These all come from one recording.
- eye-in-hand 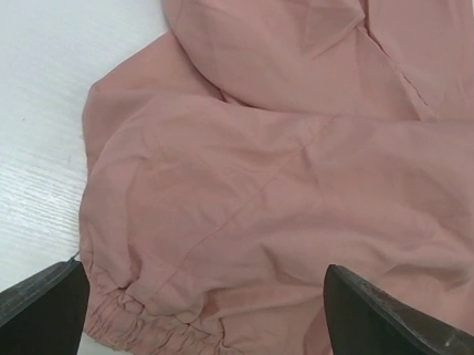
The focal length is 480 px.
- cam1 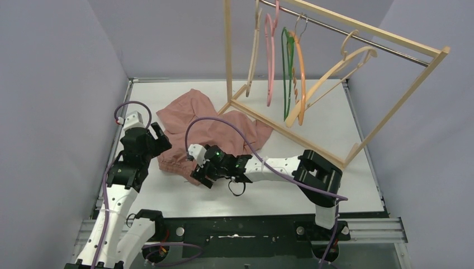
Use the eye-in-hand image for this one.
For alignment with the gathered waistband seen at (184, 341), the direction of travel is left.
